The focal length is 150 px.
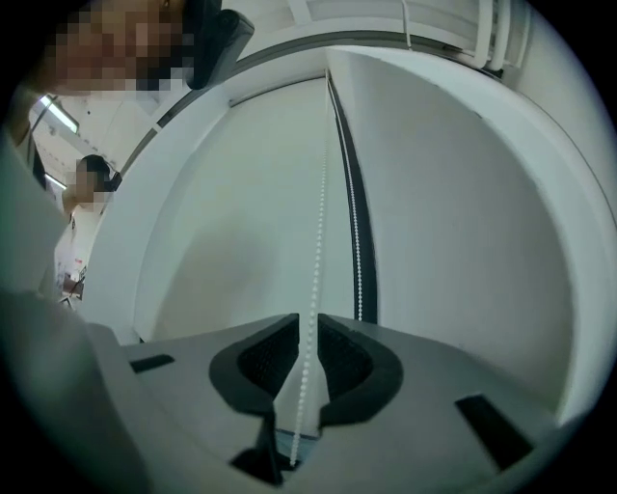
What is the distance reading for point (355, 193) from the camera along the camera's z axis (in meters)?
0.26

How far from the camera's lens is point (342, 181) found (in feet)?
0.90

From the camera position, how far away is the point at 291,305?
0.701 feet

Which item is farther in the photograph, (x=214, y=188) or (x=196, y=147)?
(x=196, y=147)

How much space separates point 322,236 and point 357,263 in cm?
7.2

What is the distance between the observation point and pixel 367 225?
0.772 feet

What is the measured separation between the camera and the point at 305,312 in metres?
0.21

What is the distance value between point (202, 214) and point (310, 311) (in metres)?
0.36

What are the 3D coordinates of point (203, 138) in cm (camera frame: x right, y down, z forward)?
(-57.4, -58.1, 58.9)

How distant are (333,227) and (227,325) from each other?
0.26m

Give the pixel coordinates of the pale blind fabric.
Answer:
(242, 213)

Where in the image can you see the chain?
(318,261)

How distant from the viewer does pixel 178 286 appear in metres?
0.28

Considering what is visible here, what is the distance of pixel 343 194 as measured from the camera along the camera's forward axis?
0.864 ft

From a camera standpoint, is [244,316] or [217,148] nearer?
[244,316]

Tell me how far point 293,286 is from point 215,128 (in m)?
0.94

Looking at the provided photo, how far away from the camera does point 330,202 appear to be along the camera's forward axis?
26.4 cm

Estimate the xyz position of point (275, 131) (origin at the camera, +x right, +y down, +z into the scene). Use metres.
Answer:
(-0.112, -0.374, 0.407)
